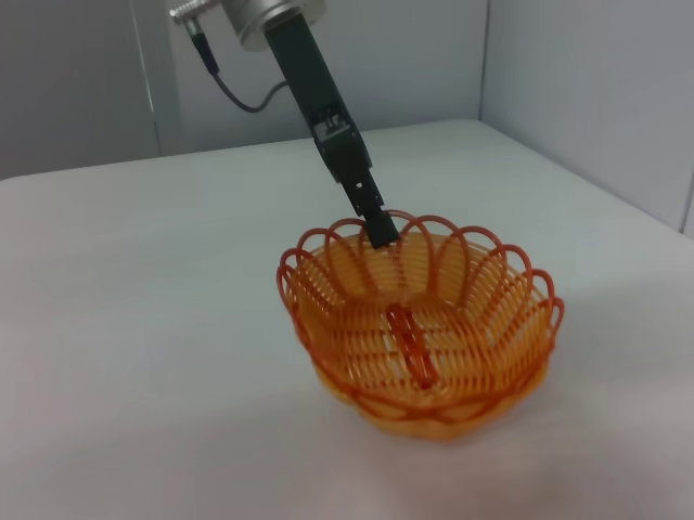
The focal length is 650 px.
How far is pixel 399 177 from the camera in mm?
695

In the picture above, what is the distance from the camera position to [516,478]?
0.328m

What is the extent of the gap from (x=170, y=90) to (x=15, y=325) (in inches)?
15.68

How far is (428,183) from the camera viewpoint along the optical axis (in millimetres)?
676

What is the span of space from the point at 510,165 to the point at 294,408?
433 mm

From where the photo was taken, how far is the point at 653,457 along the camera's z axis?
336mm

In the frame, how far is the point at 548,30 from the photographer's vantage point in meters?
0.708

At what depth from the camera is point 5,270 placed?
542 millimetres

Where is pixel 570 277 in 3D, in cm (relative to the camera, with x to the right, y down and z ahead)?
(16.3, 1.2, 49.7)

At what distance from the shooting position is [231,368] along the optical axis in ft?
1.363

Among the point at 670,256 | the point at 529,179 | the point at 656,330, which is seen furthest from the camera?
the point at 529,179

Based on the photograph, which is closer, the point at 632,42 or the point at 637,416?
the point at 637,416

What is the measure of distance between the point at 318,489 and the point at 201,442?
0.074 m

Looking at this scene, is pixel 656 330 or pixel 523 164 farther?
pixel 523 164

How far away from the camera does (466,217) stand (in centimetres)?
60.0

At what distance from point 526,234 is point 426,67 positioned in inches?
14.07

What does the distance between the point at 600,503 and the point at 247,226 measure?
1.264 feet

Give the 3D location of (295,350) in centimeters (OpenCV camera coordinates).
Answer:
(-3.8, 5.8, 42.9)

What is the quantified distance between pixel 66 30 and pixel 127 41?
0.065 metres

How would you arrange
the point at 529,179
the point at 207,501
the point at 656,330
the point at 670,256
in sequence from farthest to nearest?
1. the point at 529,179
2. the point at 670,256
3. the point at 656,330
4. the point at 207,501

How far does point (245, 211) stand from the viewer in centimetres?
62.8

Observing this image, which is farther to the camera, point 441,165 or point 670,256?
point 441,165

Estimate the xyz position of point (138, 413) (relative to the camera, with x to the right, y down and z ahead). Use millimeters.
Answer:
(-125, 88, 382)
